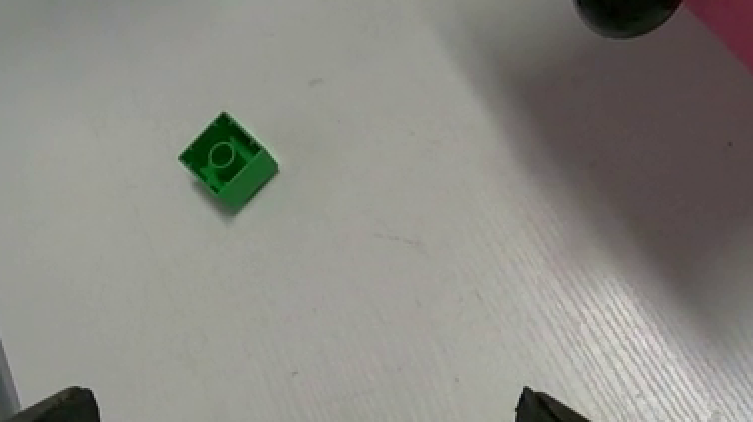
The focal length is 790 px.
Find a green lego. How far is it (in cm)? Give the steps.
Pixel: (229, 161)
Edge pixels: (201, 134), (256, 189)
Apparent size = √((256 - 201)² + (189 - 134)²) = 78 px
True size ≈ 3.7 cm
Depth = focal length × true size / apparent size = 790 × 3.7 / 78 = 37.5 cm
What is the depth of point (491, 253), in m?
0.339
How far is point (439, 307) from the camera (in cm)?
34.0
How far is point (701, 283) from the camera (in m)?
0.312
